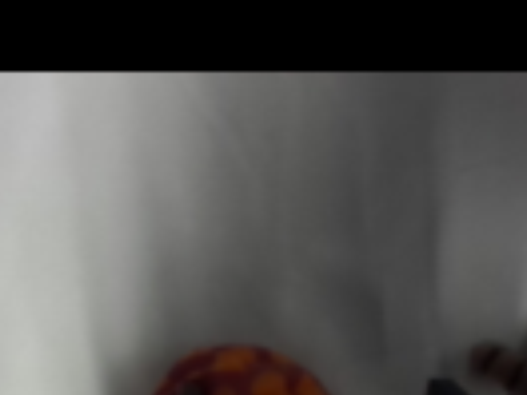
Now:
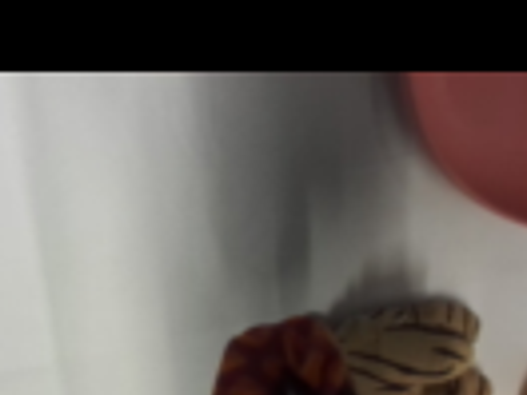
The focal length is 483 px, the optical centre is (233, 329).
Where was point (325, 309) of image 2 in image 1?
[515, 336]
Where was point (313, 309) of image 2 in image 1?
[485, 338]
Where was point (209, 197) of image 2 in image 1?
[308, 139]
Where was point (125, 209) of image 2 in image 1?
[160, 164]
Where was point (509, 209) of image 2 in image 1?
out of view
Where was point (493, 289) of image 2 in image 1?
out of view
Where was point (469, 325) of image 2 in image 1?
out of view
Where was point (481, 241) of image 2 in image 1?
out of view
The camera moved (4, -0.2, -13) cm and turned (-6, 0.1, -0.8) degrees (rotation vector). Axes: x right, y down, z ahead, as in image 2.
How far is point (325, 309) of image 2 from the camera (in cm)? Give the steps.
Same point in image 1: (515, 336)
Lens distortion: small
With the camera's turn undone = (515, 336) rotated by (6, -0.1, 0.8) degrees = (515, 289)
Shift in x = 515 - 325 = 190 px
Pixels from centre = 515 - 233 = 282 px
Depth = (focal length * move right - pixels from centre * move ahead) / shift = (483 * 4 - 282 * (-13)) / 190 = (1932 - (-3666)) / 190 = 5598 / 190 = 29.5 cm
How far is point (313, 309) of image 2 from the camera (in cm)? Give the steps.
Same point in image 1: (485, 338)
Lens distortion: small
With the camera's turn undone = (485, 338) rotated by (6, -0.1, 0.8) degrees = (485, 291)
Shift in x = 485 - 313 = 172 px
Pixels from centre = 485 - 233 = 252 px
Depth = (focal length * move right - pixels from centre * move ahead) / shift = (483 * 4 - 252 * (-13)) / 172 = (1932 - (-3276)) / 172 = 5208 / 172 = 30.3 cm
